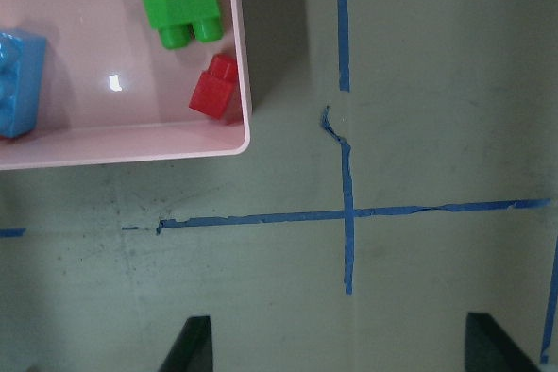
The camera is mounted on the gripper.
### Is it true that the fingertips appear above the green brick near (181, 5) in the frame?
no

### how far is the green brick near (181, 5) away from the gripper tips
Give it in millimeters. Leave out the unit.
321

